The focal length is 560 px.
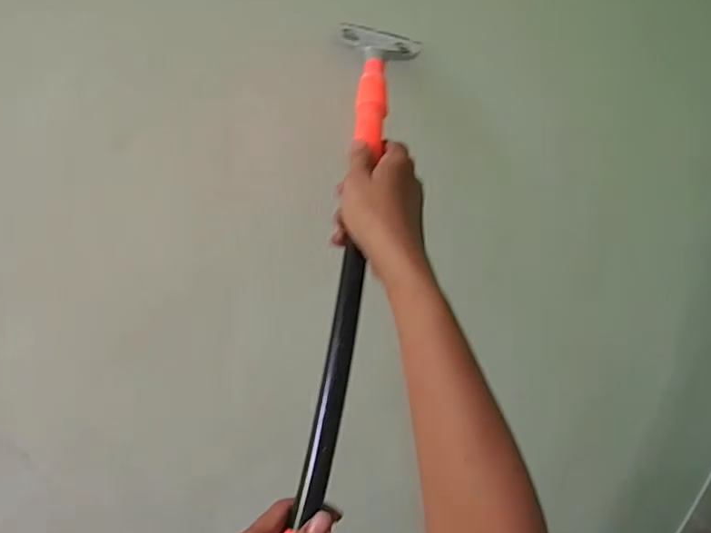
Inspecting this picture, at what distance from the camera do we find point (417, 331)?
15.23 inches

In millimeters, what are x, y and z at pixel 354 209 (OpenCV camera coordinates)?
(0, -44, 436)

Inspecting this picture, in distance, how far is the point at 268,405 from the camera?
72.1 centimetres

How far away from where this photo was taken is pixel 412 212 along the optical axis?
1.464 ft

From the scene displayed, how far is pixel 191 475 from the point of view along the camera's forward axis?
711 millimetres

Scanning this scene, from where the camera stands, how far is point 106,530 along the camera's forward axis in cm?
69.4

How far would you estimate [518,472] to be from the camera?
33.6 centimetres

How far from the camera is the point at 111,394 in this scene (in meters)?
0.626

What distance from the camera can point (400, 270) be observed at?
40.5 cm

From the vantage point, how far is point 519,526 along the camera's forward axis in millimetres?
312
